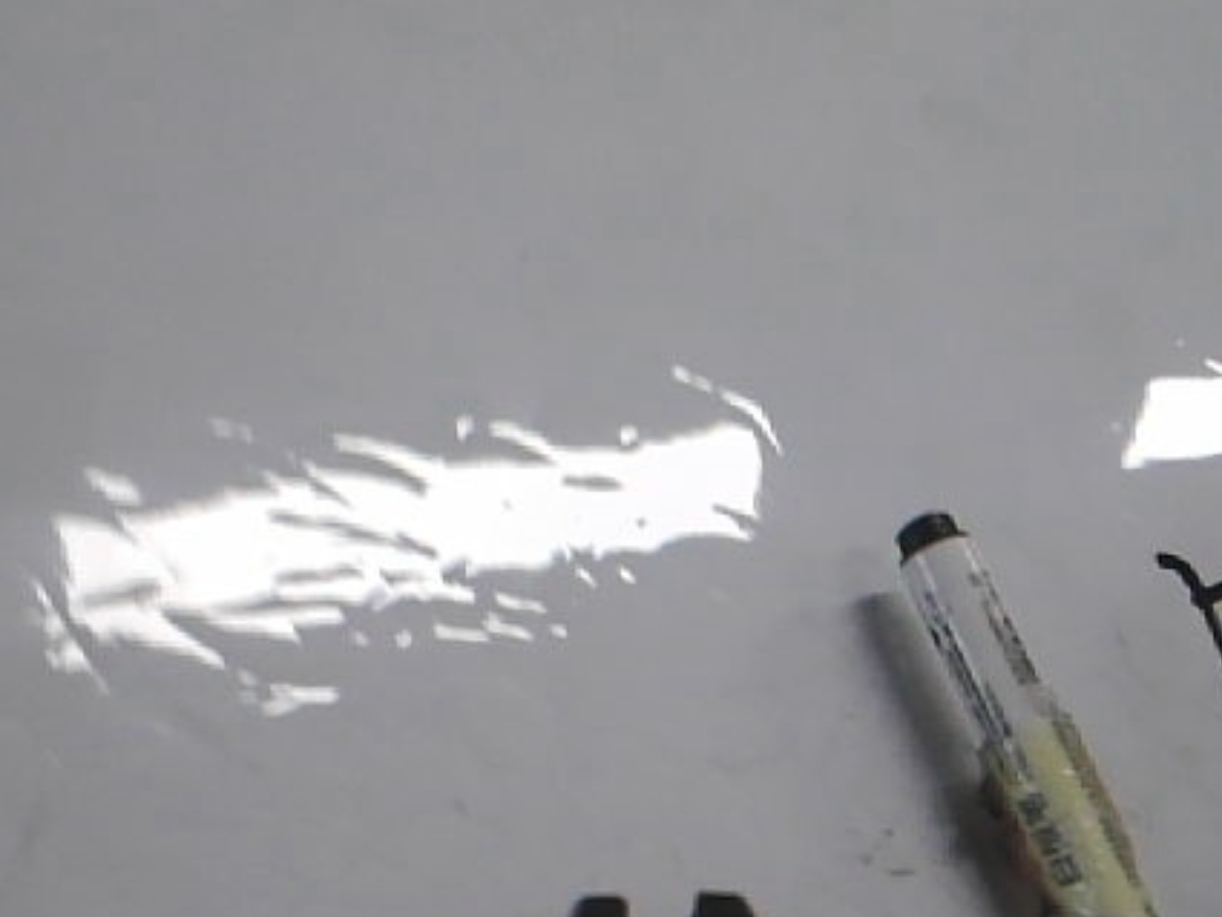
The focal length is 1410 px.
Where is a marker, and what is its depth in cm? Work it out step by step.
Position in the image: (1048, 789)
Endpoints: (1020, 852), (1113, 808)
Size in pixels = √((1113 − 1020)² + (852 − 808)²) = 103 px
Physical size ≈ 2.1 cm
Depth = focal length × physical size ÷ size in pixels = 1410 × 2.1 ÷ 103 = 28.7 cm
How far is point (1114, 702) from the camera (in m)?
0.329
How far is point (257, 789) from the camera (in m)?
0.249
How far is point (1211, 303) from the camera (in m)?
0.405
